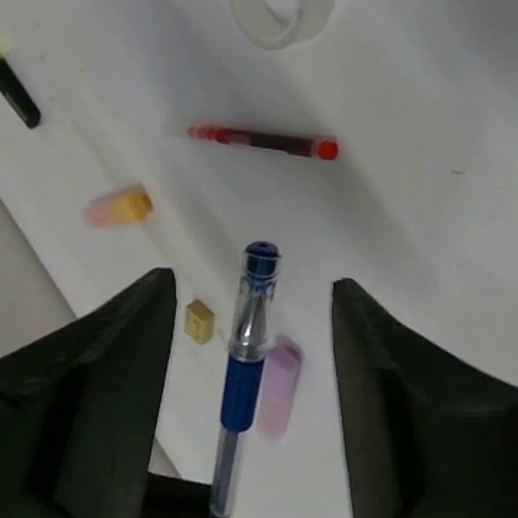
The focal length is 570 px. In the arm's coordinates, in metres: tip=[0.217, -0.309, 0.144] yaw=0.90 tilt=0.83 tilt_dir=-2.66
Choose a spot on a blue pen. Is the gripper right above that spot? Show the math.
Blue pen: pixel (243, 361)
Spot straight below the gripper: (491, 141)
Offset right in the picture: about 0.006 m (measured parallel to the ground, though from here the point appears left of the landing spot)
Offset up in the picture: about -0.017 m
Picture right, in the arm's axes = (cos(yaw), sin(yaw)) = (cos(0.90), sin(0.90)) = (0.622, 0.783)
Picture up, in the arm's axes = (-sin(yaw), cos(yaw)) = (-0.783, 0.622)
Move = offset right * picture right + offset up * picture up = 0.006 * (0.622, 0.783) + (-0.017) * (-0.783, 0.622) = (0.017, -0.006) m
Goal = tip + move = (0.217, -0.309) + (0.017, -0.006) = (0.234, -0.315) m
Distance to move = sqrt(0.017^2 + (-0.006)^2) = 0.018 m
Lined up (within 0.02 m)? 0.018 < 0.02, so yes
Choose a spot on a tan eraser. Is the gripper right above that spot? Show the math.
Tan eraser: pixel (199, 319)
Spot straight below the gripper: (491, 141)
Offset right in the picture: about -0.195 m
Offset up in the picture: about -0.215 m
Picture right, in the arm's axes = (cos(yaw), sin(yaw)) = (cos(0.90), sin(0.90)) = (0.622, 0.783)
Picture up, in the arm's axes = (-sin(yaw), cos(yaw)) = (-0.783, 0.622)
Move = offset right * picture right + offset up * picture up = -0.195 * (0.622, 0.783) + (-0.215) * (-0.783, 0.622) = (0.047, -0.286) m
Goal = tip + move = (0.217, -0.309) + (0.047, -0.286) = (0.264, -0.595) m
Distance to move = sqrt(0.047^2 + (-0.286)^2) = 0.290 m
Lined up (within 0.02 m)? 0.290 >= 0.02, so no
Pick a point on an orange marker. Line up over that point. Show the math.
Orange marker: pixel (120, 207)
Spot straight below the gripper: (491, 141)
Offset right in the picture: about -0.278 m
Offset up in the picture: about -0.142 m
Picture right, in the arm's axes = (cos(yaw), sin(yaw)) = (cos(0.90), sin(0.90)) = (0.622, 0.783)
Picture up, in the arm's axes = (-sin(yaw), cos(yaw)) = (-0.783, 0.622)
Move = offset right * picture right + offset up * picture up = -0.278 * (0.622, 0.783) + (-0.142) * (-0.783, 0.622) = (-0.062, -0.306) m
Goal = tip + move = (0.217, -0.309) + (-0.062, -0.306) = (0.155, -0.615) m
Distance to move = sqrt((-0.062)^2 + (-0.306)^2) = 0.312 m
Lined up to begin with (within 0.02 m)? 0.312 >= 0.02, so no
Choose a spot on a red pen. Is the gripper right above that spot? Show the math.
Red pen: pixel (263, 142)
Spot straight below the gripper: (491, 141)
Offset right in the picture: about -0.122 m
Offset up in the picture: about -0.037 m
Picture right, in the arm's axes = (cos(yaw), sin(yaw)) = (cos(0.90), sin(0.90)) = (0.622, 0.783)
Picture up, in the arm's axes = (-sin(yaw), cos(yaw)) = (-0.783, 0.622)
Move = offset right * picture right + offset up * picture up = -0.122 * (0.622, 0.783) + (-0.037) * (-0.783, 0.622) = (-0.047, -0.119) m
Goal = tip + move = (0.217, -0.309) + (-0.047, -0.119) = (0.170, -0.428) m
Distance to move = sqrt((-0.047)^2 + (-0.119)^2) = 0.128 m
Lined up (within 0.02 m)? 0.128 >= 0.02, so no
